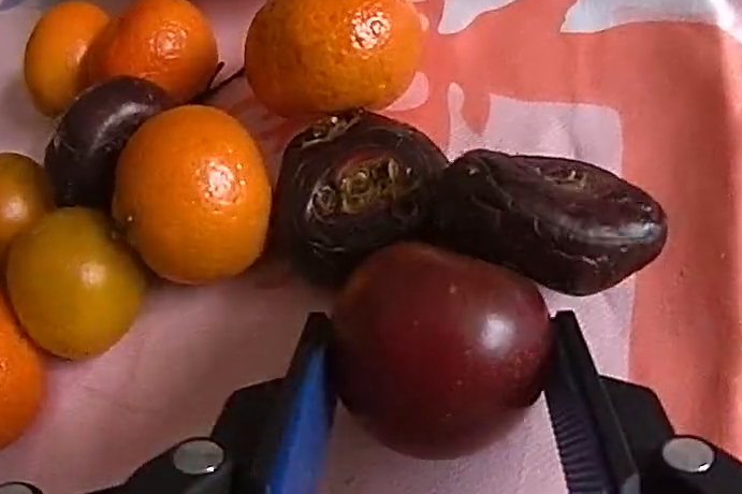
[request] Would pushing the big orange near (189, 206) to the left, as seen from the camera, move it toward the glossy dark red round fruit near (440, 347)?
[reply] no
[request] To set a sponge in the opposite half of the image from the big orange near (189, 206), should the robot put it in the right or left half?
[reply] right
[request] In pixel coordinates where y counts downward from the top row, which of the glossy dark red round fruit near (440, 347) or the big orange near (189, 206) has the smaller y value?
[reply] the big orange
